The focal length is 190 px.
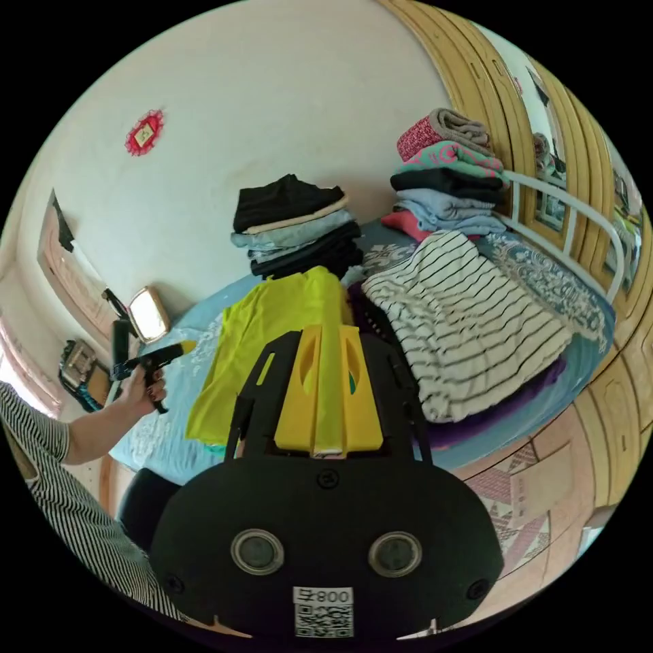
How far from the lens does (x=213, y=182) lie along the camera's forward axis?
0.729 metres

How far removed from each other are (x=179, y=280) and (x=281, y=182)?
3.202ft

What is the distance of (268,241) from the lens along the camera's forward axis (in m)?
0.629

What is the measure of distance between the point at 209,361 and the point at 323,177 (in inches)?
41.49

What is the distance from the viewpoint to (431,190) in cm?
58.5

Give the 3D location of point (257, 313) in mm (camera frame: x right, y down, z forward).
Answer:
(-203, -52, 523)

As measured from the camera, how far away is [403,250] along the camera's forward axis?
736 mm

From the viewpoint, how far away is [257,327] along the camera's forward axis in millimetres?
499

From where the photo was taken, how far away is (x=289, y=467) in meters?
0.047

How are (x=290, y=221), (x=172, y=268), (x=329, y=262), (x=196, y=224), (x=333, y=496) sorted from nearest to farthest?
(x=333, y=496) < (x=290, y=221) < (x=329, y=262) < (x=196, y=224) < (x=172, y=268)

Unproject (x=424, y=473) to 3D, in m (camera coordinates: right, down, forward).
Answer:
(0.029, 0.043, 0.044)

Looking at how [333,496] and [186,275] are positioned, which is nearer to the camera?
[333,496]

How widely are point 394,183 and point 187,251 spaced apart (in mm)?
1288

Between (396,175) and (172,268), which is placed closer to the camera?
(396,175)

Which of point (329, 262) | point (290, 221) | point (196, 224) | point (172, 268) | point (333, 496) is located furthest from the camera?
point (172, 268)

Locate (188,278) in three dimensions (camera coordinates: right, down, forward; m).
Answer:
(-0.983, -0.374, 1.096)

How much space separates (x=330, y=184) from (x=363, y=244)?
16.55 inches

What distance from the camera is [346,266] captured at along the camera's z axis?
740 millimetres

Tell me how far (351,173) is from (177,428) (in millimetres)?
1366

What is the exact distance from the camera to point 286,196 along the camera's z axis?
66.4cm

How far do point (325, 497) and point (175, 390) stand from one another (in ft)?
2.463

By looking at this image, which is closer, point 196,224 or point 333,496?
point 333,496

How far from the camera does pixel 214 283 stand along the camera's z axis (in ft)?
3.787
